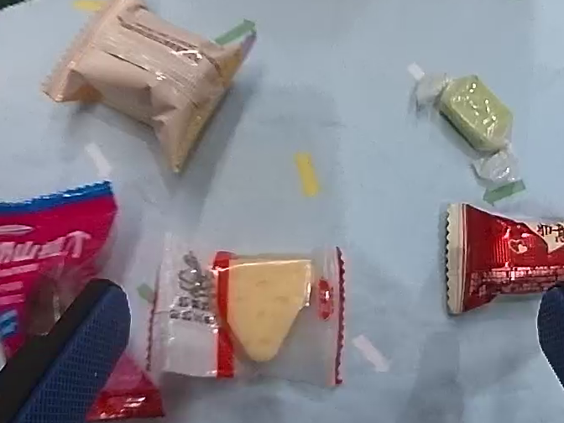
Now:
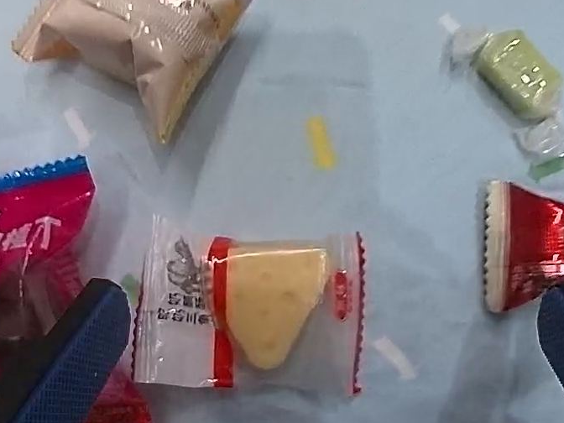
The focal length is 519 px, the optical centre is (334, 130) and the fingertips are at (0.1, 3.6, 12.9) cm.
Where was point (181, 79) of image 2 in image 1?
[190, 119]
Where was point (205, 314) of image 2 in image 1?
[209, 316]
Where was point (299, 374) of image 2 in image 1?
[289, 367]
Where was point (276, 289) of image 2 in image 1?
[270, 293]
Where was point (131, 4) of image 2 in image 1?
[147, 56]
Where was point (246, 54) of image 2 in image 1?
[243, 98]
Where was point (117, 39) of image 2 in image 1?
[137, 85]
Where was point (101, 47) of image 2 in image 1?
[123, 91]
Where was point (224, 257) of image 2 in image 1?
[226, 267]
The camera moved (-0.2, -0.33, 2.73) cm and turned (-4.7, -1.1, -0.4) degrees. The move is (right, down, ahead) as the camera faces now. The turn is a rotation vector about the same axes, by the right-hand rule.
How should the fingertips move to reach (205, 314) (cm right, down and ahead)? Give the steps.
In image 1: (209, 316)
Lens distortion: noticeable, but triangulation still works here
Without the rotation = (209, 316) rotated by (4.7, 1.1, 0.4) degrees = (221, 268)
Disparity in y = 268 - 314 = -46 px
Pixels from centre = 268 - 130 = 138 px
Depth = (focal length * move down - pixels from centre * move ahead) / disparity = (519 * (-0.33) - 138 * 2.73) / (-46) = (-171.27 - 376.74) / (-46) = -548.01 / (-46) = 11.9 cm
Right of the camera ~ -3.2 cm
Down from the camera ~ 4.5 cm
From the fingertips = (right, down, depth) - fingertips = (-3.2, 4.5, 11.9) - (0.1, 3.6, 12.9) = (-3.3, 0.9, -1.0) cm
Would closing now pinch that exact spot? maybe
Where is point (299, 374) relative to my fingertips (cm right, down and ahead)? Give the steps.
In image 1: (289, 367)
Lens distortion: noticeable, but triangulation still works here
Without the rotation = (289, 367) rotated by (4.7, 1.1, 0.4) degrees = (299, 317)
Disparity in y = 317 - 374 = -57 px
Pixels from centre = 317 - 130 = 187 px
Depth = (focal length * move down - pixels from centre * move ahead) / disparity = (519 * (-0.33) - 187 * 2.73) / (-57) = (-171.27 - 510.51) / (-57) = -681.78 / (-57) = 12.0 cm
Right of the camera ~ -0.9 cm
Down from the camera ~ 6.1 cm
From the fingertips = (right, down, depth) - fingertips = (-0.9, 6.1, 12.0) - (0.1, 3.6, 12.9) = (-1.0, 2.5, -0.9) cm
Would closing now pinch that exact spot? no
